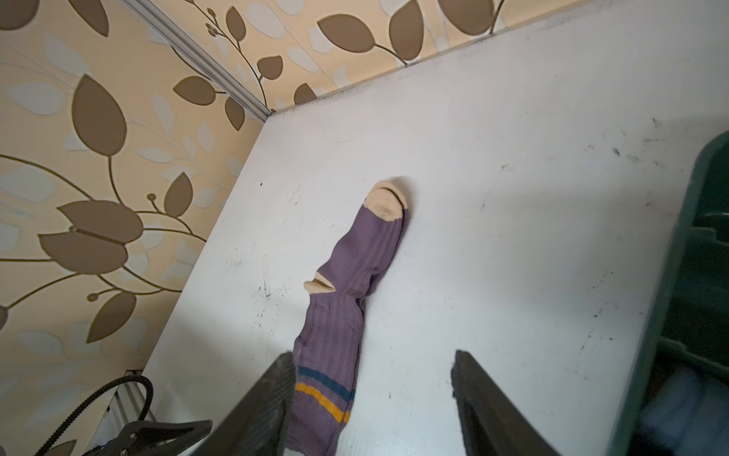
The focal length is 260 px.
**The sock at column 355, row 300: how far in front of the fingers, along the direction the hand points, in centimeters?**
~18.6 cm

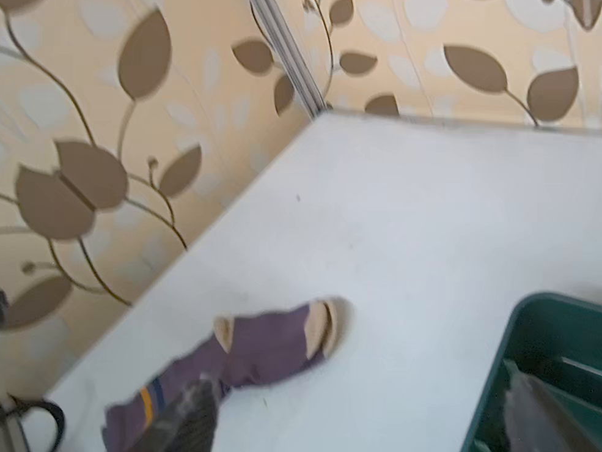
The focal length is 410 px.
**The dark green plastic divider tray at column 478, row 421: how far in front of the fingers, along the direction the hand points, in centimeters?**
~12.1 cm

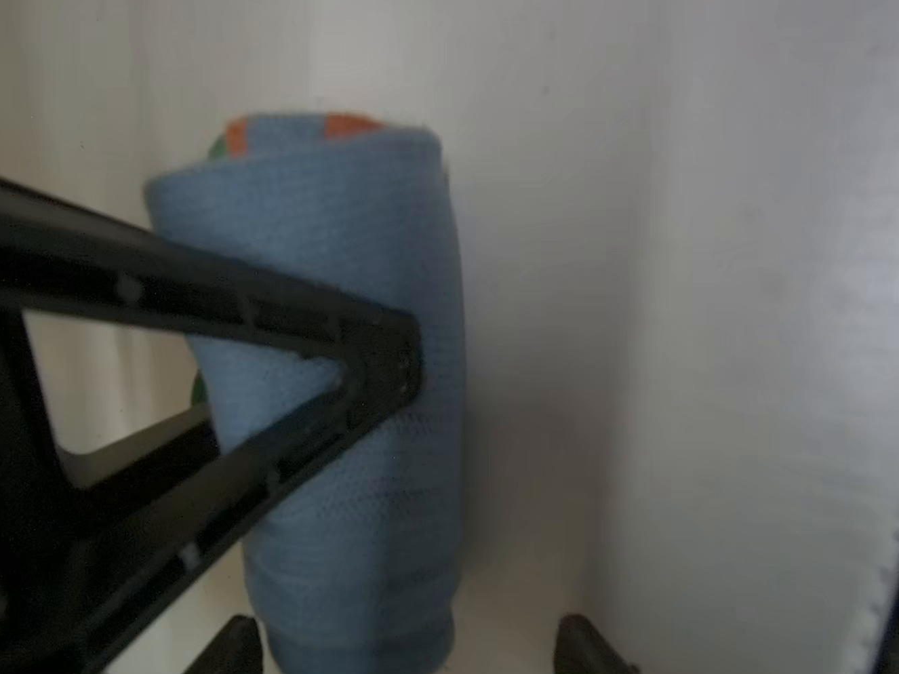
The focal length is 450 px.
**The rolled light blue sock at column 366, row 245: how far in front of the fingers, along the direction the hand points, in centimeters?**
~2.4 cm

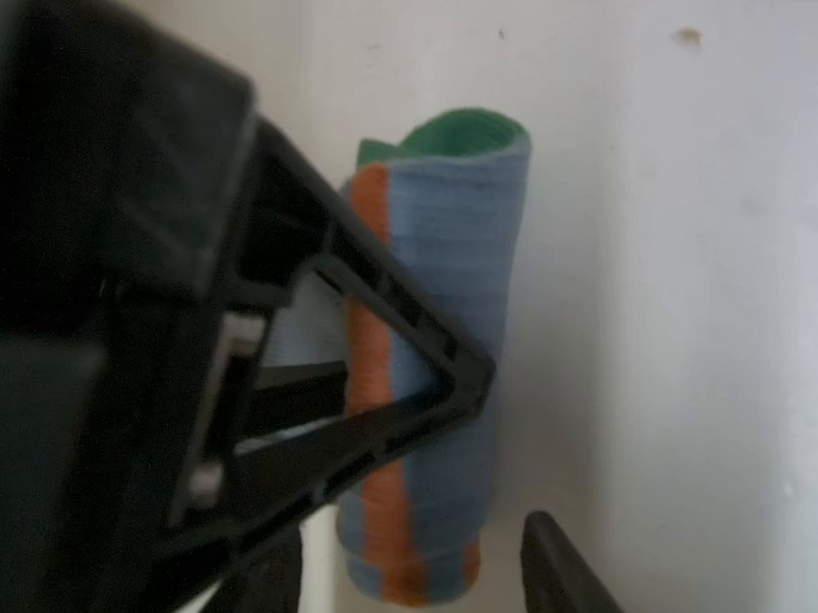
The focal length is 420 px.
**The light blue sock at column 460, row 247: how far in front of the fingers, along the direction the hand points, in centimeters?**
~2.6 cm

